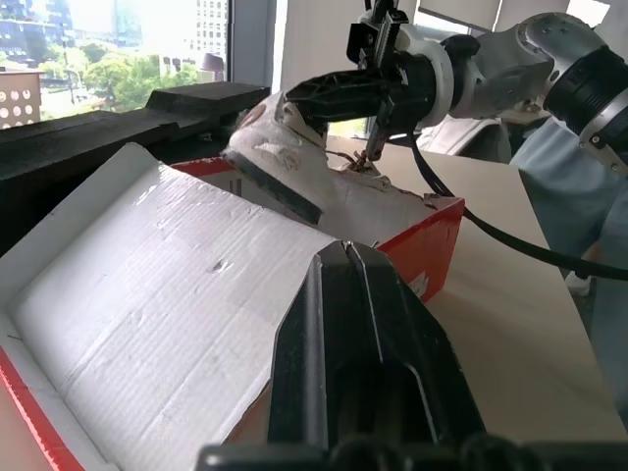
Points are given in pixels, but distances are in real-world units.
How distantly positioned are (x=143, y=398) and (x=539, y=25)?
0.340 m

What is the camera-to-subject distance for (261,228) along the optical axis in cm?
20.5

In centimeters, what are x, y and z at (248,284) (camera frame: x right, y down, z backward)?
(-3.1, 2.2, -18.3)

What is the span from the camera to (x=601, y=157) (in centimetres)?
27.3

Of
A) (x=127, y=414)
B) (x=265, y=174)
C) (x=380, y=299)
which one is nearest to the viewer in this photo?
(x=380, y=299)

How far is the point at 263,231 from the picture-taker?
0.203 meters

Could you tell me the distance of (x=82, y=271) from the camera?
0.748ft

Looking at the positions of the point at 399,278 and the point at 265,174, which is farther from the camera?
the point at 265,174

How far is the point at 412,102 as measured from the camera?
0.264 meters

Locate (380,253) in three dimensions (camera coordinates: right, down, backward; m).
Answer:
(0.014, 0.003, -0.081)

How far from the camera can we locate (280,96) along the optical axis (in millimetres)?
263

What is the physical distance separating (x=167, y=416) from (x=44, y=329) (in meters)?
0.105

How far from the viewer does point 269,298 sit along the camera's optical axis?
17.5 cm

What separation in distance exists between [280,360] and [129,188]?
24.5 centimetres

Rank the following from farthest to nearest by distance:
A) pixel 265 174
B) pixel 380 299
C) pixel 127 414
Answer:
pixel 265 174 > pixel 127 414 > pixel 380 299

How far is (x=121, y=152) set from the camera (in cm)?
27.4

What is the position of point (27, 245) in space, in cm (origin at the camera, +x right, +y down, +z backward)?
(-18.1, 0.5, -24.1)

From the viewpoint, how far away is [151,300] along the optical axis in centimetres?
19.5

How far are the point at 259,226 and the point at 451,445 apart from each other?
0.162 m

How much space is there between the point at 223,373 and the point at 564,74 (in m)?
0.290

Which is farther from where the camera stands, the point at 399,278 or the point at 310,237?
the point at 310,237

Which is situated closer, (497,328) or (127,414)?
(127,414)

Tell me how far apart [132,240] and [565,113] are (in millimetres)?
305
